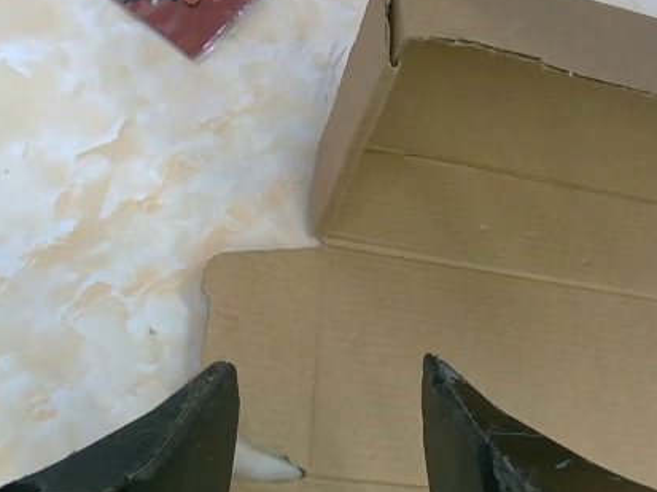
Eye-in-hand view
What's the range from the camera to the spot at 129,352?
roughly 0.220 m
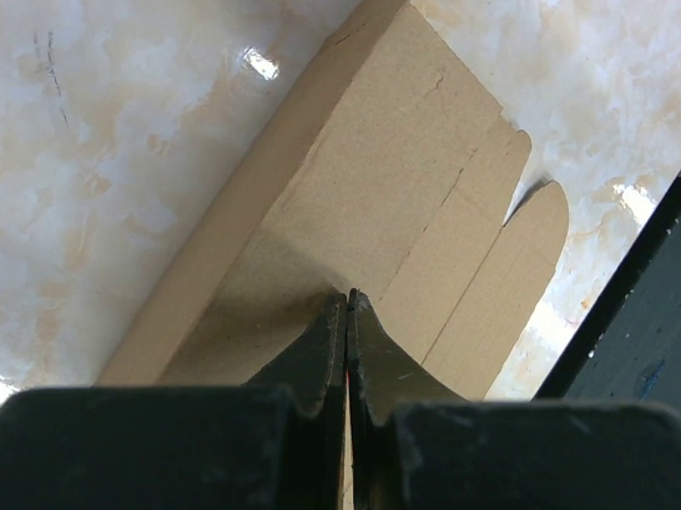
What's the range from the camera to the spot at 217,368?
roughly 0.138 m
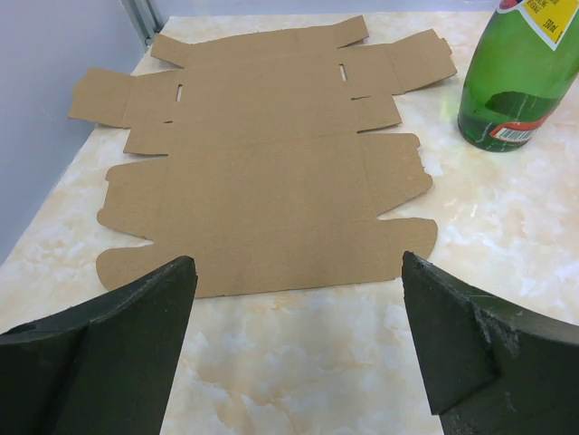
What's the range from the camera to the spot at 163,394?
roughly 0.115 m
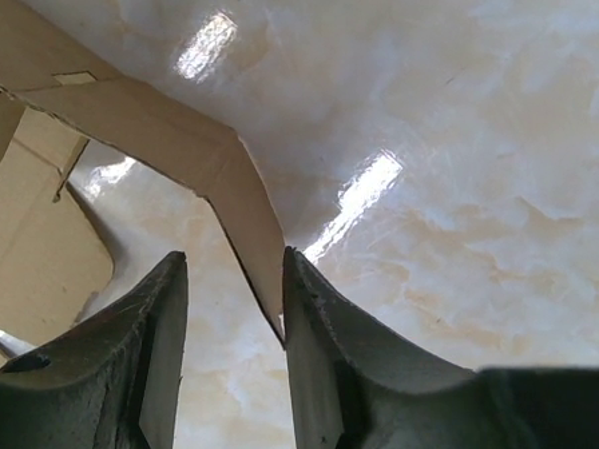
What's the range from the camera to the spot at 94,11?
roughly 0.196 m
